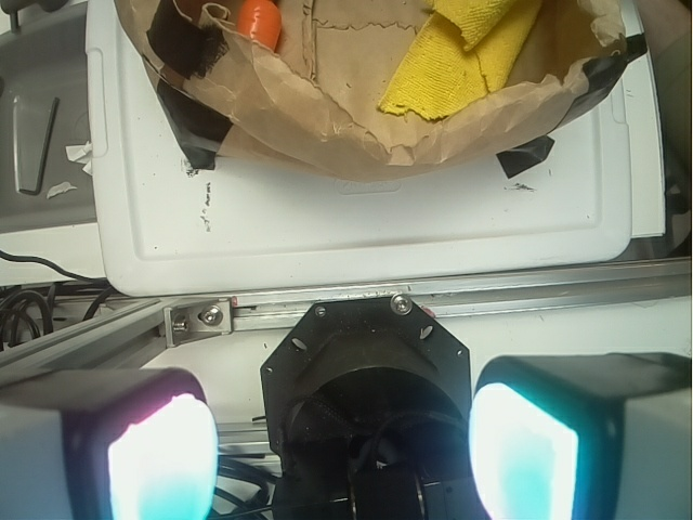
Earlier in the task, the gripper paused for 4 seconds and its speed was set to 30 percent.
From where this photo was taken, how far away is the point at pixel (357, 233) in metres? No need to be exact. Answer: approx. 0.26 m
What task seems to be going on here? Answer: Moving items into or out of a container
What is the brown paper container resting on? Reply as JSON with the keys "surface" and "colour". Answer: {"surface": "plastic lid or bin top", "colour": "white"}
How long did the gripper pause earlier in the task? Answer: The gripper paused for 4 seconds.
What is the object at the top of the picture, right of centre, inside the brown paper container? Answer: It is a piece of yellow cloth with a rough texture.
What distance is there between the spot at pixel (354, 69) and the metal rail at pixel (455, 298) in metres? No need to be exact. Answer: approx. 0.17 m
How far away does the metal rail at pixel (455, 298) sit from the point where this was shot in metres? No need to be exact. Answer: approx. 0.26 m
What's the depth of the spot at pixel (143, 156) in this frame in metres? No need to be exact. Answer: approx. 0.26 m
